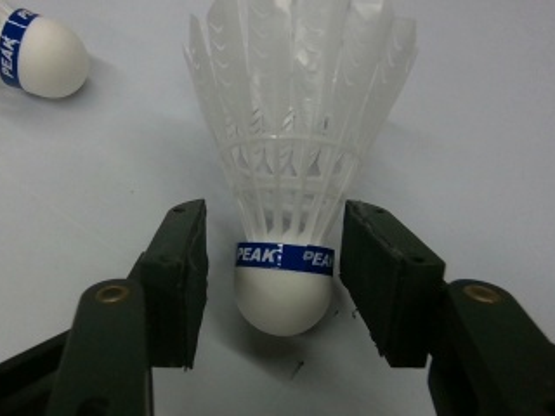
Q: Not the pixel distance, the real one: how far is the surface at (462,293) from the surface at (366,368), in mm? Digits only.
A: 49
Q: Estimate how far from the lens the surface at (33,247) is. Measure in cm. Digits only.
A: 10.7
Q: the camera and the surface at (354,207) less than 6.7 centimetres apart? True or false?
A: False
